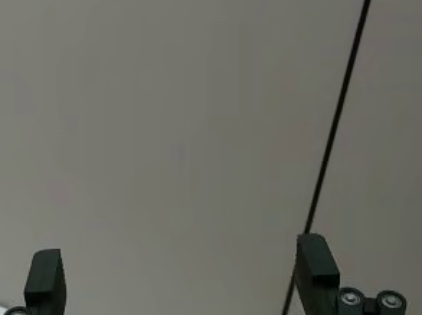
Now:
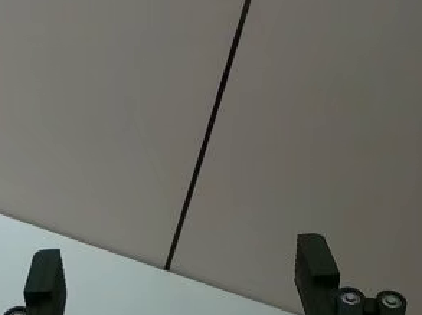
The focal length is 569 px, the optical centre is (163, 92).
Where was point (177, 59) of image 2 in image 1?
[286, 181]
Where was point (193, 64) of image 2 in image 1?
[304, 185]
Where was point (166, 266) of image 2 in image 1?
out of view
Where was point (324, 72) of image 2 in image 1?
out of view
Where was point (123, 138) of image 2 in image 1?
[228, 268]
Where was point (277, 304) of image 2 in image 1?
out of view
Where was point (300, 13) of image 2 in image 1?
out of view
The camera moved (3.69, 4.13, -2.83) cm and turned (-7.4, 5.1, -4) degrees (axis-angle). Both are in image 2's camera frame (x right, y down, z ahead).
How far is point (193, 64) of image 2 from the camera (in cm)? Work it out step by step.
Match in image 1: (304, 185)
Lens distortion: small
Without the rotation = (304, 185) rotated by (7.4, -5.1, 4) degrees = (246, 117)
Disparity in x = 246 - 193 = 53 px
Pixels from centre = 246 - 163 = 83 px
Depth = (focal length × move right - pixels from centre × move ahead) / disparity = (569 × 3.69 - 83 × (-2.83)) / 53 = (2099.61 - (-234.89)) / 53 = 2334.5 / 53 = 44.0 cm
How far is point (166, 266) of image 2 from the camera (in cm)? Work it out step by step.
Match in image 1: out of view, so can't triangulate
Depth by eye ≈ 51.1 cm
